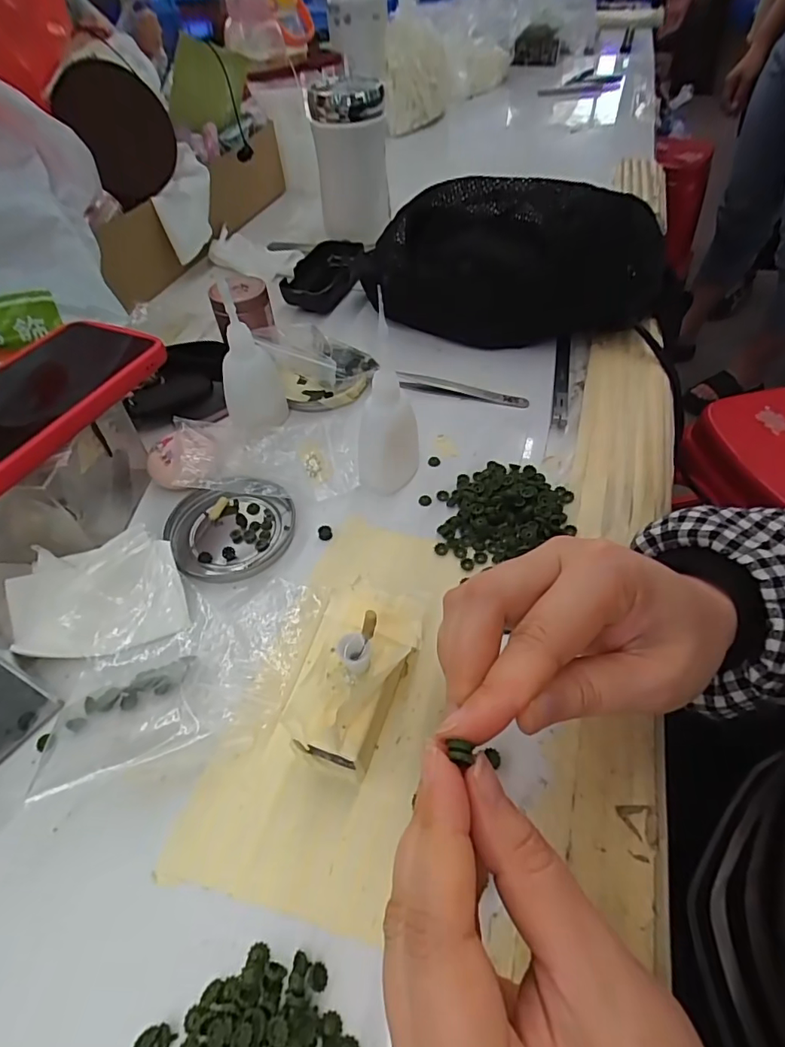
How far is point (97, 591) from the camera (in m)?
0.27
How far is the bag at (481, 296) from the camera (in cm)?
43.3
